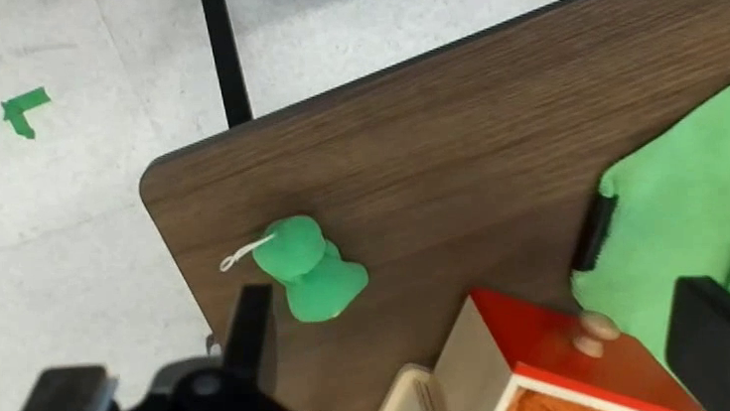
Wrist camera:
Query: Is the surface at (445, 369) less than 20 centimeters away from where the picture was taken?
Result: no
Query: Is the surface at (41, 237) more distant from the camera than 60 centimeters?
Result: yes
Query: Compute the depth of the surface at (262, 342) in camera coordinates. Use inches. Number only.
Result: 5.1
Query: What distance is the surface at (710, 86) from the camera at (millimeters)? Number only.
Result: 397
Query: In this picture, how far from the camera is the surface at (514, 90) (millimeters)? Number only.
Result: 390
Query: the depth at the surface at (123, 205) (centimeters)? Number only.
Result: 109.7
